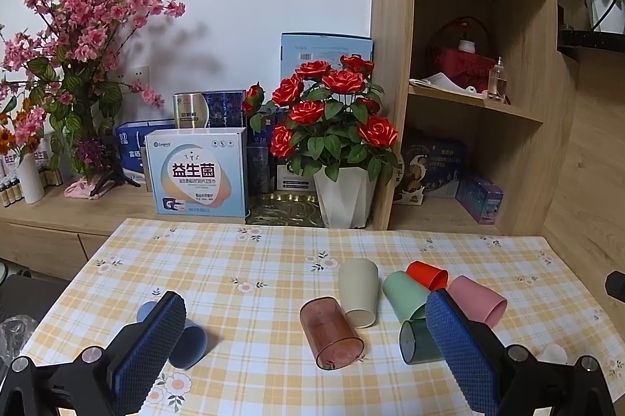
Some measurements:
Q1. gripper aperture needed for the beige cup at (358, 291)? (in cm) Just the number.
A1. 6.9

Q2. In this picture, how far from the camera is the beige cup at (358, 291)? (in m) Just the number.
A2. 0.453

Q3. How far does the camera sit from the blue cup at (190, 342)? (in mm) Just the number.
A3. 383

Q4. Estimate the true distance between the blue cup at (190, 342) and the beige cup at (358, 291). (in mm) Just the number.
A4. 270

